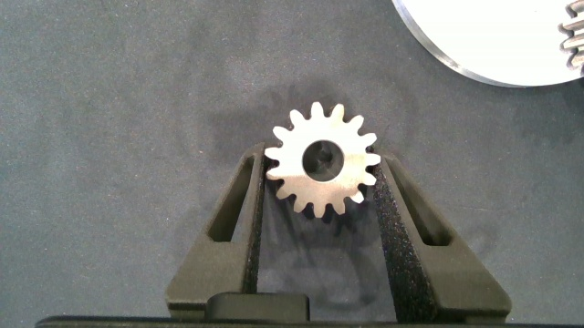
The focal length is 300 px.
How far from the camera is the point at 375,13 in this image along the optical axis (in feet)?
0.403

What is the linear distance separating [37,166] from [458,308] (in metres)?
0.156

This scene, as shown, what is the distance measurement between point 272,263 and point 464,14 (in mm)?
134

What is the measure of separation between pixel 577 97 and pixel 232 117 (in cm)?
15.7

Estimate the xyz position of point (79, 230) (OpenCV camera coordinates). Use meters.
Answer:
(-0.092, 0.029, 0.127)

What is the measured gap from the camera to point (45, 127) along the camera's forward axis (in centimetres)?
12.0

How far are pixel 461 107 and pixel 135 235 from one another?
155mm

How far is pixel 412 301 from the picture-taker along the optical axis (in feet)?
0.250

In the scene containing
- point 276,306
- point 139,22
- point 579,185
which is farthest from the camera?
point 579,185

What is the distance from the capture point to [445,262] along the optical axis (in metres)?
0.072

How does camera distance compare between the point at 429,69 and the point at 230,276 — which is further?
the point at 429,69

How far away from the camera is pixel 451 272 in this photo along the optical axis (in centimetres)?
7.0

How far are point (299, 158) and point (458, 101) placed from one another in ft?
0.263

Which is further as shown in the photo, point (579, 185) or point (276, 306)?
point (579, 185)

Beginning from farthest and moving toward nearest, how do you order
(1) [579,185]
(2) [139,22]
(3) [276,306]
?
(1) [579,185]
(2) [139,22]
(3) [276,306]

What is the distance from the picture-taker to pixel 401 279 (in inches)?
3.33

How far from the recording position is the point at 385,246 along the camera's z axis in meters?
0.102

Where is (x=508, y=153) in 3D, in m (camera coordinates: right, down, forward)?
(0.101, -0.005, 0.137)

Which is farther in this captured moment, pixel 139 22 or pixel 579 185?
pixel 579 185

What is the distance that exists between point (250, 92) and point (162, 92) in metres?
0.036

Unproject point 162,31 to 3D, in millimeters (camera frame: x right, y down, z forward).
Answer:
(-52, -53, 118)

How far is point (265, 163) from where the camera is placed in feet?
0.394

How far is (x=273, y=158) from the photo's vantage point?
106mm
